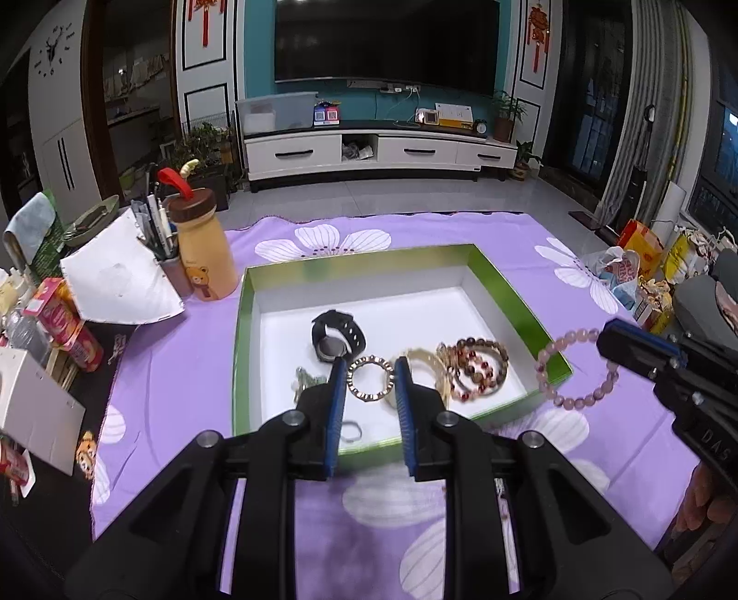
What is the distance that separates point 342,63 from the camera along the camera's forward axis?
143.1 cm

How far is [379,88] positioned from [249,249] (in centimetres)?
186.5

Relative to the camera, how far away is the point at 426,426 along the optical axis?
0.258 ft

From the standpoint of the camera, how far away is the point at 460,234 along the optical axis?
1.640 feet

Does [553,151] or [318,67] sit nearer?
[318,67]

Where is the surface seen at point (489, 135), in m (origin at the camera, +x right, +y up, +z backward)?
(1.032, 1.353, -2.006)

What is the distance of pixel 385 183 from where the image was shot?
181.6 cm

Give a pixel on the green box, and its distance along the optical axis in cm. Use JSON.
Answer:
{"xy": [495, 272], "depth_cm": 30.2}

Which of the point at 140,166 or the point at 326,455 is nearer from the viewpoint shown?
the point at 326,455

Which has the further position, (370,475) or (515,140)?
(515,140)

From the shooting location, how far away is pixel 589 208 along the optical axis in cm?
192.3

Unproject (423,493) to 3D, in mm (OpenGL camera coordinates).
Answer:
(45, -168, -191)

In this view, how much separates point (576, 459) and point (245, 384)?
33.2 cm

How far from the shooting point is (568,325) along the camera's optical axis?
13.25 inches

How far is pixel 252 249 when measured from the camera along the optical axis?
0.43 m

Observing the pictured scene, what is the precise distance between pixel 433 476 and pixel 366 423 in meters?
0.19

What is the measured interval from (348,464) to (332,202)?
1.55 m

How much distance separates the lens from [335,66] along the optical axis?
56.44 inches
